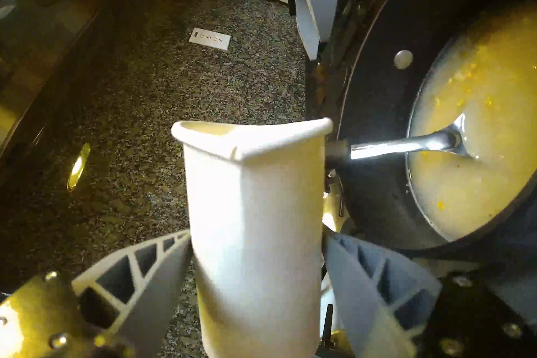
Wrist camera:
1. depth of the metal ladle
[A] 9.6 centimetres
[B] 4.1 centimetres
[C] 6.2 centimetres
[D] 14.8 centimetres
[D] 14.8 centimetres
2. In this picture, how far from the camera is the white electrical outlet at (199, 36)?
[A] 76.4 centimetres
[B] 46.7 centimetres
[A] 76.4 centimetres
